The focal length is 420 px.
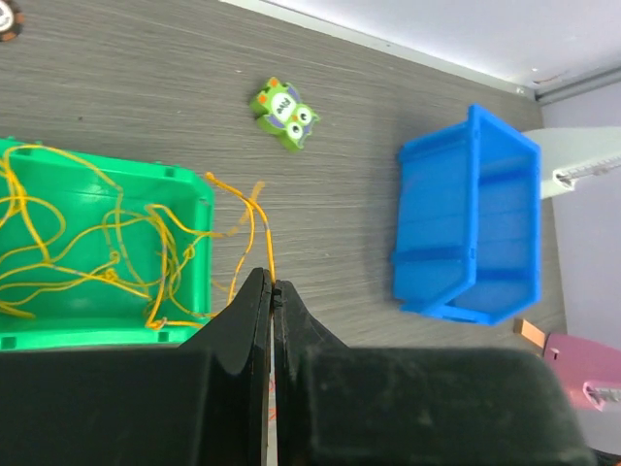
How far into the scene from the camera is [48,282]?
11.73 inches

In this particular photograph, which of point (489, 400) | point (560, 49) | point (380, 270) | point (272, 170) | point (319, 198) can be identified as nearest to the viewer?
point (489, 400)

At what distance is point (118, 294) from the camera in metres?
0.329

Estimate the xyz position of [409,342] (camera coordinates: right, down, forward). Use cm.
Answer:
(12.6, 14.0, 54.6)

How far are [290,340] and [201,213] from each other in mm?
266

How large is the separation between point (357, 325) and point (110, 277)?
0.923 ft

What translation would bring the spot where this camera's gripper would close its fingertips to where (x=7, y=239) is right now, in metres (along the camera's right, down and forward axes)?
(-0.203, -0.014, 0.134)

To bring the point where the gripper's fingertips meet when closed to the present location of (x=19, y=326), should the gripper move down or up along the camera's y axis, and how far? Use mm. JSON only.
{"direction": "down", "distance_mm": 40}

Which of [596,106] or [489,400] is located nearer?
[489,400]

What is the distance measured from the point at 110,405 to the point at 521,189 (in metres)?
0.615

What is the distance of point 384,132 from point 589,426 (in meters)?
0.740

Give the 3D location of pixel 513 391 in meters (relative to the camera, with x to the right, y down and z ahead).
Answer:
(0.016, 0.012, 0.034)

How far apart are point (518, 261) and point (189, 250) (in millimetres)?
422

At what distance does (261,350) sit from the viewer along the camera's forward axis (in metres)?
0.082

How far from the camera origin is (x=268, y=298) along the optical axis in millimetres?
116

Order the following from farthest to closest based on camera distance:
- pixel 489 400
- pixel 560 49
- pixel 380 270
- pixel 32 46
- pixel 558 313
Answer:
pixel 558 313
pixel 560 49
pixel 380 270
pixel 32 46
pixel 489 400

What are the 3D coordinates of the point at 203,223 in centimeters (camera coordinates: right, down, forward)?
(-8.7, -0.8, 33.6)

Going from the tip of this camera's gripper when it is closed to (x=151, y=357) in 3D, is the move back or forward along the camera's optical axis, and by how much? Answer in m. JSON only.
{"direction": "back", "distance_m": 0.116}

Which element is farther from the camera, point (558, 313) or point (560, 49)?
point (558, 313)

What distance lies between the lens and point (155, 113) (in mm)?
365

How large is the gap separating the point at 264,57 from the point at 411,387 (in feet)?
1.520

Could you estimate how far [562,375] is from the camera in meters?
0.719

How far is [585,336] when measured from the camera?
0.835 meters

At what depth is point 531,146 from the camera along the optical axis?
557mm

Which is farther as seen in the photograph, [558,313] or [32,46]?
[558,313]

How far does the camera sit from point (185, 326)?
29.3cm

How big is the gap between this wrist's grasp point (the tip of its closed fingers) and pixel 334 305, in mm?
333
